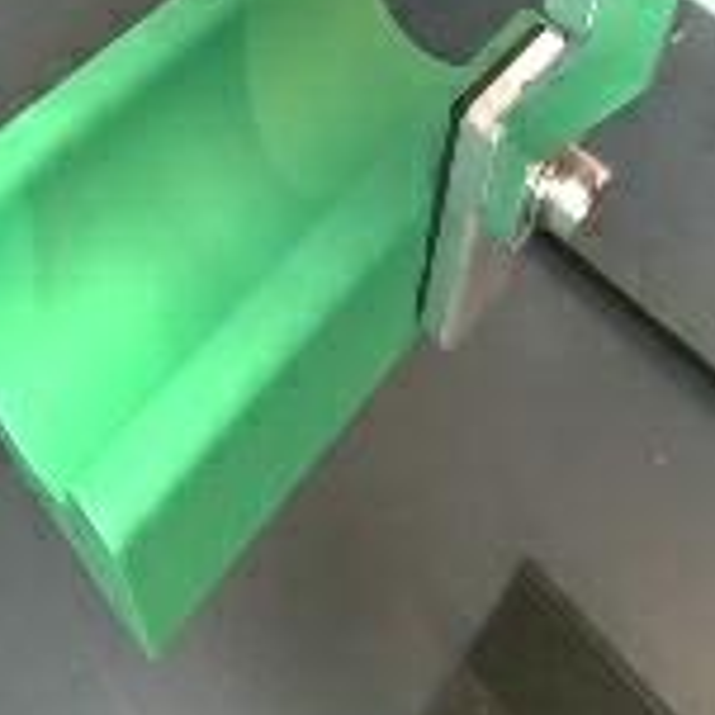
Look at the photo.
Prompt: Is the spot at pixel x=513, y=163 nearer the camera than the spot at pixel x=404, y=660 is? Return a boolean.
Response: true

Prompt: How far away does the spot at pixel x=262, y=537 sit from the point where this was shot? Roughly is fine. Tell me briefly.
Response: Roughly 313 millimetres.

Prompt: Give the depth of the spot at pixel x=546, y=509 relative to the camera. Roughly is fine. Tell me briefly.
Response: Close to 322 millimetres.

Prompt: Estimate the distance between the camera and the spot at pixel x=177, y=343. Roughly is fine. Answer in a sentence.
Response: I'd estimate 130 millimetres.

